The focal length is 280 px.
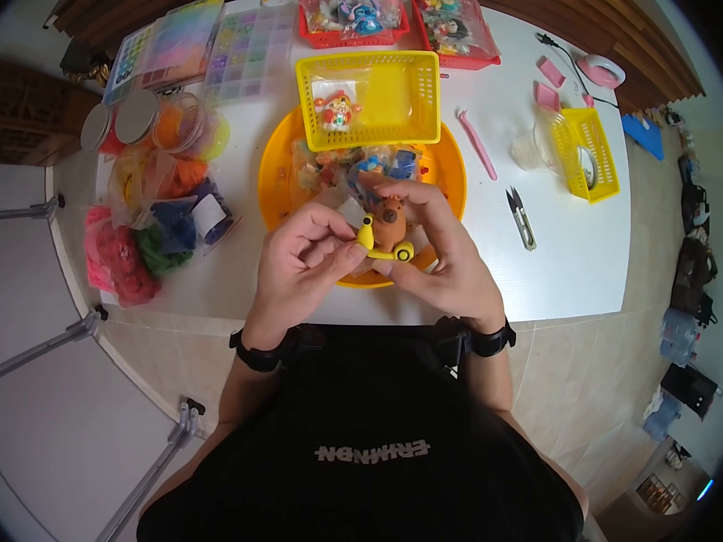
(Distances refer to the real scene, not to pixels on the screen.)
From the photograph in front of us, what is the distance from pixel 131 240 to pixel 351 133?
1.171ft

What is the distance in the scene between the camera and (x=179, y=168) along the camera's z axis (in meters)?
0.29

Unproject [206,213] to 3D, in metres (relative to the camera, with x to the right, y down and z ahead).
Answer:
(-0.209, -0.079, 0.329)

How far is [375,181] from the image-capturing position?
0.23m

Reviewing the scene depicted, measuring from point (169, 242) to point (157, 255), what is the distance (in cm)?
4.9

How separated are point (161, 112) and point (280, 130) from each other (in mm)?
175

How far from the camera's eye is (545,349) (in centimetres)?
117.4

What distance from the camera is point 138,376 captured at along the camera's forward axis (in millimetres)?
1036

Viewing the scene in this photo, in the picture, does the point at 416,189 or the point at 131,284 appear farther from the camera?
the point at 131,284

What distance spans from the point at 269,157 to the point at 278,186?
48 millimetres

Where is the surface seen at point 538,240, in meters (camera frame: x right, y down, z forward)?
(0.283, -0.048, 0.378)

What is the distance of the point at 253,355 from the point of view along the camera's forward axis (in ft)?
0.92

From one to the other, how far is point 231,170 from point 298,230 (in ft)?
0.71

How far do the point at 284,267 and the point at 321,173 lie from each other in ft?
0.47

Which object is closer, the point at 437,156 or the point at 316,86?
the point at 316,86

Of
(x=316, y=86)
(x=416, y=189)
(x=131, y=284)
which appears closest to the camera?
(x=416, y=189)

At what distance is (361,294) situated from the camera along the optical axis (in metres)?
0.39

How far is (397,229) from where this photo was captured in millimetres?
223

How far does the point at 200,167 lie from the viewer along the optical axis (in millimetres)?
329

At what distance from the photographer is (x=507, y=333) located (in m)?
0.27

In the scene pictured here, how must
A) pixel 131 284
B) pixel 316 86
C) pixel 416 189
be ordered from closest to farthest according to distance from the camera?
1. pixel 416 189
2. pixel 316 86
3. pixel 131 284

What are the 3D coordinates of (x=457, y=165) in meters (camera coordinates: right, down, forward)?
(0.124, -0.134, 0.323)

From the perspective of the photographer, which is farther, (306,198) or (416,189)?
(306,198)
